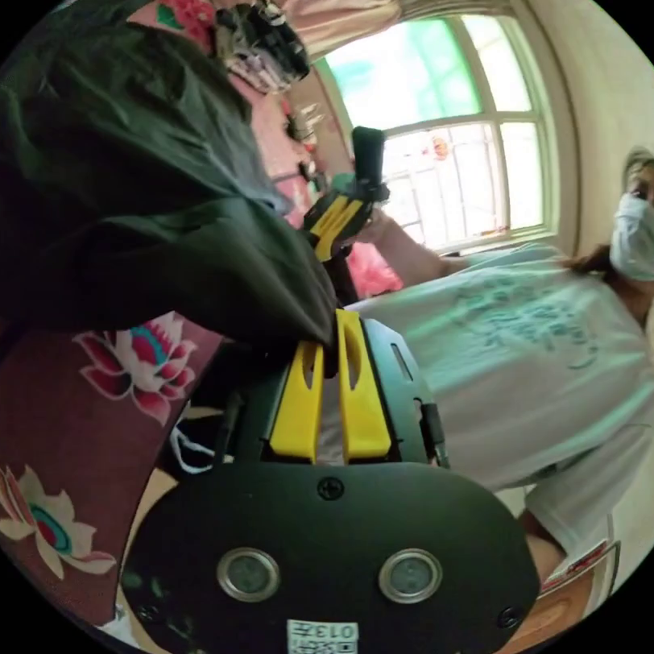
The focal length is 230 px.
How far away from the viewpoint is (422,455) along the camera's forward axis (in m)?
0.060

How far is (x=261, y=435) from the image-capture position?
67 millimetres

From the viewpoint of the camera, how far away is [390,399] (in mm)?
77

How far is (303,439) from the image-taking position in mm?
67

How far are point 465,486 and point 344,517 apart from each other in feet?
0.109

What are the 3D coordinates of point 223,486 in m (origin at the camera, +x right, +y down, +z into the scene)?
(-0.027, 0.041, 0.047)

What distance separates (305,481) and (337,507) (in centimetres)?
1.0

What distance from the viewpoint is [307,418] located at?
0.239 ft

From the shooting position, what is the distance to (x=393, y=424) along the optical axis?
0.226 ft

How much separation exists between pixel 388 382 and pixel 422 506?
1.84 inches

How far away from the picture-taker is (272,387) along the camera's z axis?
8.2 centimetres

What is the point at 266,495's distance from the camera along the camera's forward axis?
0.151 feet

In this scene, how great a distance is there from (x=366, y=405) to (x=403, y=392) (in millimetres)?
15

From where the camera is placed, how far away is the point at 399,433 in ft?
0.217

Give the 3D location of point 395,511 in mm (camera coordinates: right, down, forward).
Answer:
(16, 44, 42)

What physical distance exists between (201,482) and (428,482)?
0.059m

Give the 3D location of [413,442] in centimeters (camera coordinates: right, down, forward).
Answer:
(2.7, 3.7, 6.3)

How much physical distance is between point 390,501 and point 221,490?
0.137 ft
